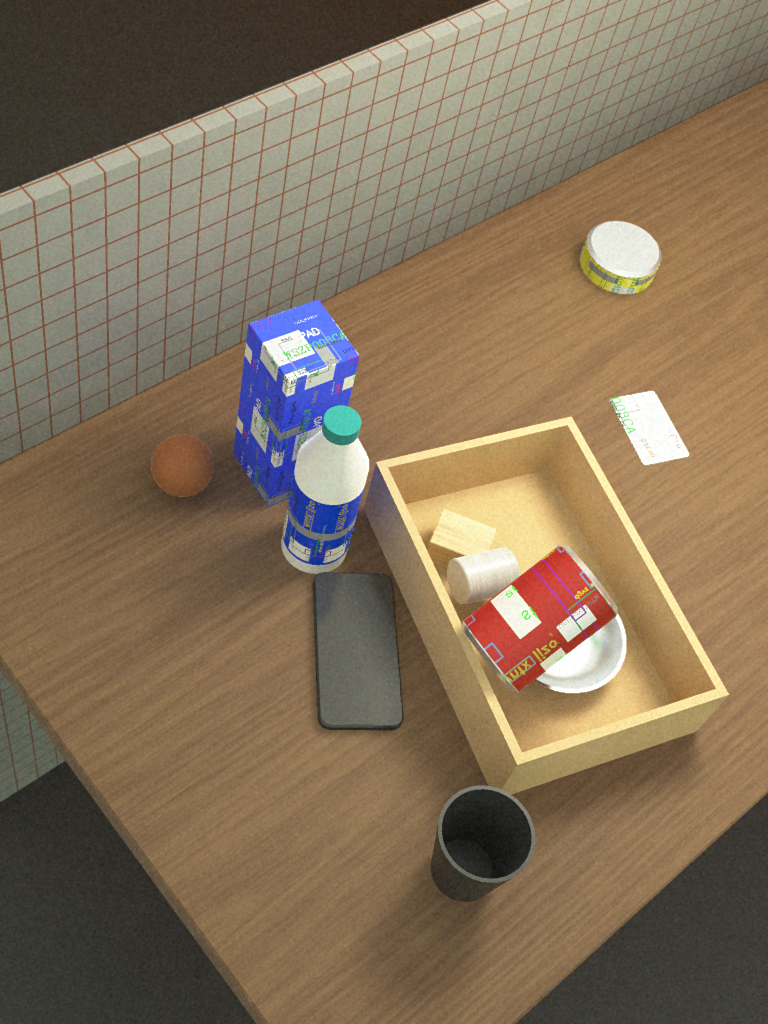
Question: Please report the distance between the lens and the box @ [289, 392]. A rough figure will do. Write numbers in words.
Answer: One hundred five centimetres.

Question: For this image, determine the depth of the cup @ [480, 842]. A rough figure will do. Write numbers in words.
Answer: One hundred four centimetres.

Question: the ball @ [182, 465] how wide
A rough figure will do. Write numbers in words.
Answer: Five centimetres.

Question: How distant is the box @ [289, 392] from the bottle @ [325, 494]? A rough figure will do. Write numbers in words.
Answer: Nine centimetres.

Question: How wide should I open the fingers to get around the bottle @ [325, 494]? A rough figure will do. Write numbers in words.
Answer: Six centimetres.

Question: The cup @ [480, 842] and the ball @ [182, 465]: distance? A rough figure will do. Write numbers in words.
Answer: Forty-one centimetres.

